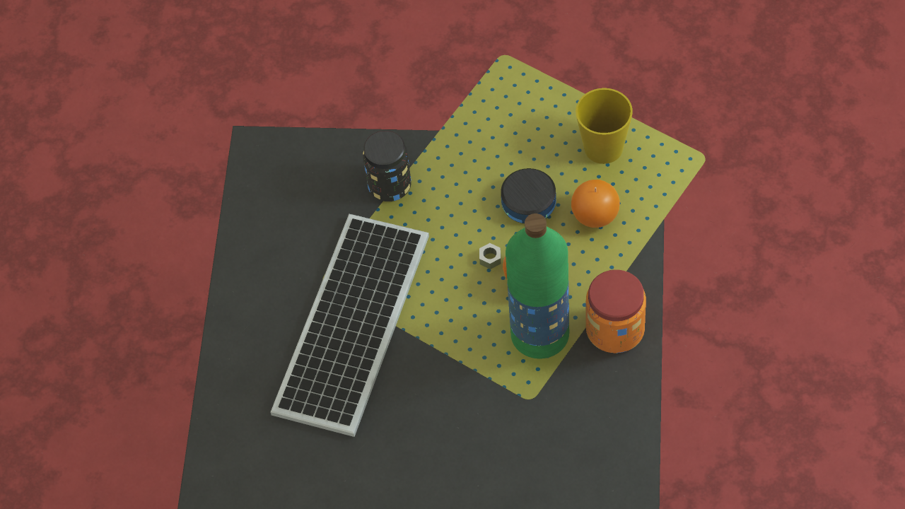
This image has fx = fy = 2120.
For this image, determine the depth of the nut located at (488, 250).
[A] 3.2 m
[B] 1.5 m
[C] 0.7 m
[D] 0.3 m
=> [A] 3.2 m
What is the depth separation between the keyboard located at (350, 325) and the surface at (362, 122), the farther of the two?
[A] 0.7 m
[B] 0.4 m
[C] 1.3 m
=> [C] 1.3 m
Can you estimate how far the jar located at (387, 166) is from the surface at (436, 118)?
[A] 2.1 m
[B] 1.3 m
=> [B] 1.3 m
Need to know how much deeper the surface at (237, 10) is than the surface at (500, 256).
[A] 2.4 m
[B] 1.4 m
=> [B] 1.4 m
Can you tell how far the jar located at (387, 166) is from the camera?
[A] 3.2 m
[B] 11.0 m
[C] 5.9 m
[D] 20.2 m
=> [A] 3.2 m
Which one is less deep in the scene, the surface at (436, 118) or the surface at (329, 327)?
[A] the surface at (436, 118)
[B] the surface at (329, 327)
=> [B] the surface at (329, 327)
